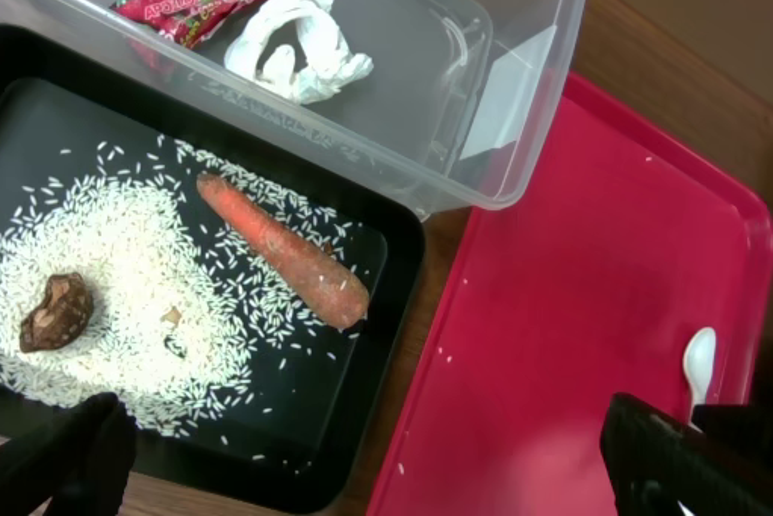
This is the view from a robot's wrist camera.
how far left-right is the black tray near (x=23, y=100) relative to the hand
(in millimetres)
Estimate: 198 millimetres left.
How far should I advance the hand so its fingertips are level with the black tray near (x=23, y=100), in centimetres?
Something like 21.6 centimetres.
